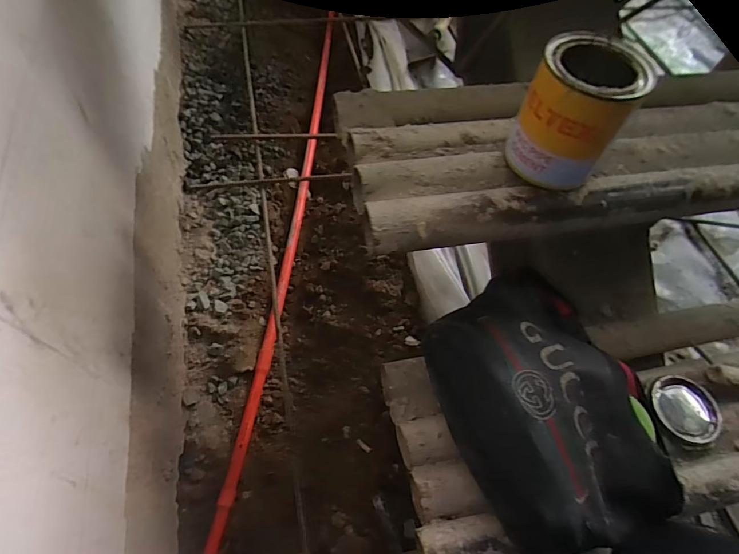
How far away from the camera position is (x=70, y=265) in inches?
16.66

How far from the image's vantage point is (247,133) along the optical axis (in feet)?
3.40

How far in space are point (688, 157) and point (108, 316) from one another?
648 mm

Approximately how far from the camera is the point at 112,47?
25.62 inches

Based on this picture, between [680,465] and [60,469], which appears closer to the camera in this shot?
[60,469]

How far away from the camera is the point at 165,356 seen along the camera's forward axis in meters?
0.66

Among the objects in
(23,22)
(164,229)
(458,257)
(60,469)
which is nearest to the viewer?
(60,469)

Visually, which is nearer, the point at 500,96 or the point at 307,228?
the point at 500,96

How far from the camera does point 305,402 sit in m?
0.76

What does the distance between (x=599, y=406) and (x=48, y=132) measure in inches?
23.30

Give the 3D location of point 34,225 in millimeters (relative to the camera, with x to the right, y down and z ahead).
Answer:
(-298, -46, 375)

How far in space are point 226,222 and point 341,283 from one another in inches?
11.33

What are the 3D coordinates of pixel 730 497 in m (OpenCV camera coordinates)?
(0.346, 0.211, 0.407)

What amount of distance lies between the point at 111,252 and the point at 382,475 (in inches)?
18.84

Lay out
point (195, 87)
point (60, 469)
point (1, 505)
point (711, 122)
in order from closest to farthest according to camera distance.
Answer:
point (1, 505) < point (60, 469) < point (711, 122) < point (195, 87)

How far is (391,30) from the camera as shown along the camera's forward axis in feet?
4.02

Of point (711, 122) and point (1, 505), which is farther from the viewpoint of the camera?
point (711, 122)

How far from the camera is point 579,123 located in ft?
1.07

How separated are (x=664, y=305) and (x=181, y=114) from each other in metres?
1.17

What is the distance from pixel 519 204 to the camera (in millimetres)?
374

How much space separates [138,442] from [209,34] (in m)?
1.17

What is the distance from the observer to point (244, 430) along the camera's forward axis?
709 millimetres

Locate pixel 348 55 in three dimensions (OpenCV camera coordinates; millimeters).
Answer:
(-58, -621, 1187)
